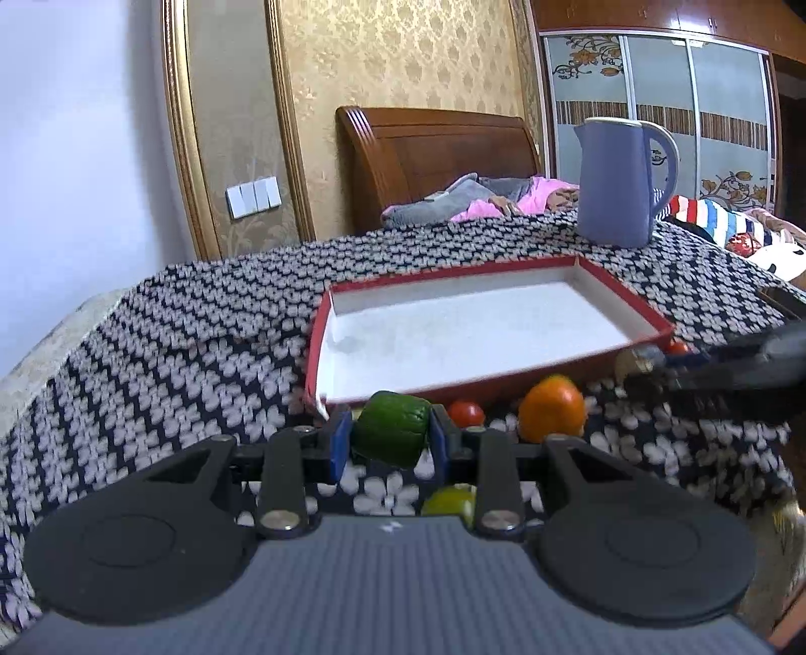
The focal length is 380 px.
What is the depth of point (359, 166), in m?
1.270
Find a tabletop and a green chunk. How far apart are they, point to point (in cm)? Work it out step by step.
Tabletop: pixel (177, 353), depth ≈ 39.1 cm
Green chunk: pixel (392, 426), depth ≈ 13.2 cm
Gap in the image plane ≈ 25.2 cm
Depth gap = 39.1 - 13.2 = 25.9 cm
Straight-line distance = √(gap in the image plane² + depth gap²) = √(25.2² + 25.9²) = 36.1 cm
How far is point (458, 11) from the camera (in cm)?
163.0
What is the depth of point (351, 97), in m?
1.249
